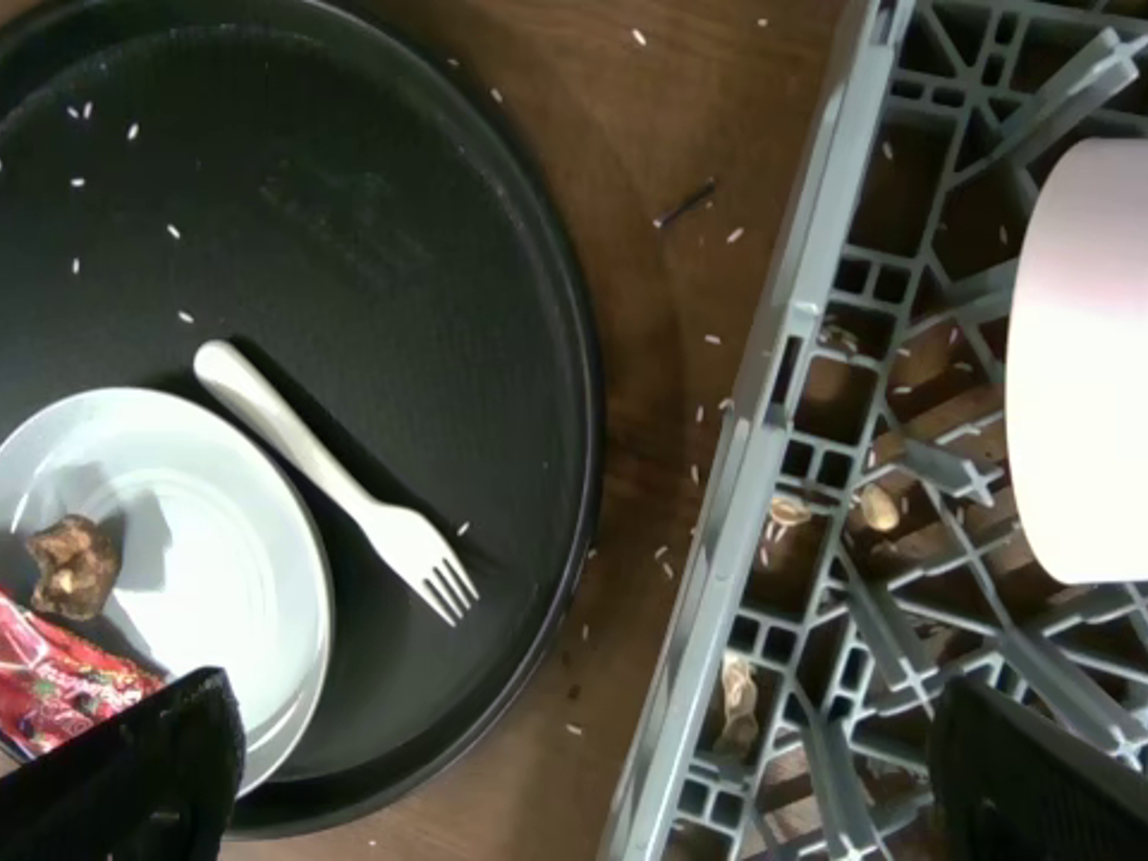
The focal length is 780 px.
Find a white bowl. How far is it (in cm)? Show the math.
Position in the image: (127, 458)
Edge pixels: (20, 426), (321, 681)
Size in the image = √((321 - 20)² + (681 - 426)²) = 394 px
Real size ≈ 17.7 cm
Distance from the camera = focal length × real size / size in the image = 780 × 17.7 / 394 = 35.0 cm
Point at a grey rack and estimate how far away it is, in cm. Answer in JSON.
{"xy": [972, 84], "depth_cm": 25.7}
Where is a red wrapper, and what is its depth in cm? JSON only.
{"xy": [41, 680], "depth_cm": 34.7}
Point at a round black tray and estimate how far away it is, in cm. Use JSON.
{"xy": [367, 254], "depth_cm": 32.1}
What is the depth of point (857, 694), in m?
0.279
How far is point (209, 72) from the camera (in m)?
0.330
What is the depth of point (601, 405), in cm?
30.0
